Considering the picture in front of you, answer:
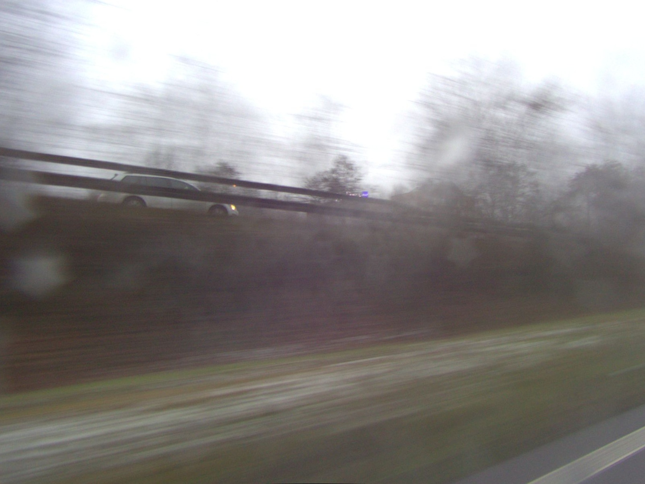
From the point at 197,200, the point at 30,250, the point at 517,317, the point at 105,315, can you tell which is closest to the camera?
the point at 30,250

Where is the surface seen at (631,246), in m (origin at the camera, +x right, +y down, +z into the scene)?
(11.33, 0.15, 14.71)

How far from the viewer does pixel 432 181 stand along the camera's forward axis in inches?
442

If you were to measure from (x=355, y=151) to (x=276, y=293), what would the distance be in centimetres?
407

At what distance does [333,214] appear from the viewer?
10.6 metres

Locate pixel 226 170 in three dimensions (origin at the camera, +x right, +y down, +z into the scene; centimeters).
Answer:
(-195, -139, 804)

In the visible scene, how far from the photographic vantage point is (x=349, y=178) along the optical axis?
10430 mm

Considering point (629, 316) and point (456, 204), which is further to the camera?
point (456, 204)

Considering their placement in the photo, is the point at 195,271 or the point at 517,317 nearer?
the point at 195,271

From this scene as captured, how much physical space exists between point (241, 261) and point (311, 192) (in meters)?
2.32

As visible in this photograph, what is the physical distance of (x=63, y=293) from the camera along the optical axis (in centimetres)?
699

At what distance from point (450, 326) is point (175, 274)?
20.4 feet

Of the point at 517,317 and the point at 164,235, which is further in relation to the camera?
the point at 517,317

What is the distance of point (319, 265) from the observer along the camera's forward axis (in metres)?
10.1

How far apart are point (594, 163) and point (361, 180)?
986 cm

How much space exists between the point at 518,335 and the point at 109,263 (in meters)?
8.00

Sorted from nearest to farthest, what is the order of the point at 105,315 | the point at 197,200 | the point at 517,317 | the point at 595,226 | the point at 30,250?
1. the point at 30,250
2. the point at 105,315
3. the point at 197,200
4. the point at 517,317
5. the point at 595,226

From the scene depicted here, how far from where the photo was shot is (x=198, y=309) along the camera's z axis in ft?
25.5

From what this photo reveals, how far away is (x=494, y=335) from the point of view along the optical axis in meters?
7.18

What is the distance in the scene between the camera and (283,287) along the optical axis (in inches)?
362

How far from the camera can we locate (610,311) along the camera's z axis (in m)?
10.4

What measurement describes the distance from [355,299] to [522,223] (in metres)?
6.23

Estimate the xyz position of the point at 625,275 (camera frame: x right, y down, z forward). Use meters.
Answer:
(11.82, 1.24, 15.61)
